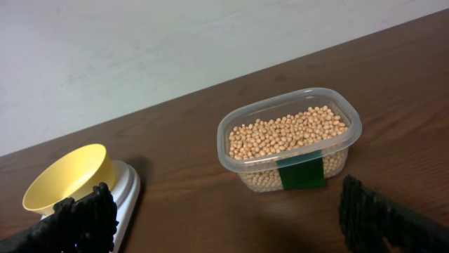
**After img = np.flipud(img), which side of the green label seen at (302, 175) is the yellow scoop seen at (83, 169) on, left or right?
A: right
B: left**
B: left

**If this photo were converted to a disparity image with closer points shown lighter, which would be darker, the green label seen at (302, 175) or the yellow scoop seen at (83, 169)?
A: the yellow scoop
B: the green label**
A: the yellow scoop

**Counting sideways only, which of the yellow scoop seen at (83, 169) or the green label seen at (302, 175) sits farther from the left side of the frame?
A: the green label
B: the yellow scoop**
A: the green label

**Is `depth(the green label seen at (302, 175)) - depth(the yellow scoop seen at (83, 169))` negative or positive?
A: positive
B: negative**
B: negative

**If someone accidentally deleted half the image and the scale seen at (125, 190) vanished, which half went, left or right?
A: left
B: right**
A: left

